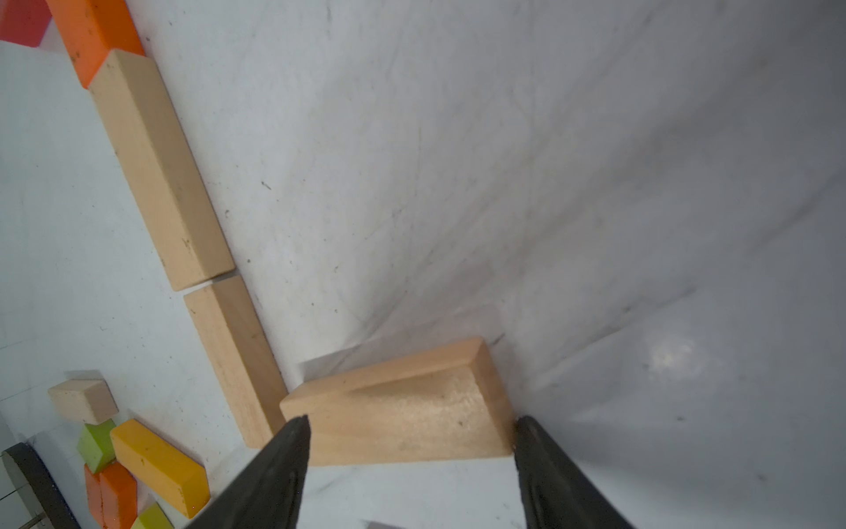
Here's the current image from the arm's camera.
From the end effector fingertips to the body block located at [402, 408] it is 0.8cm.
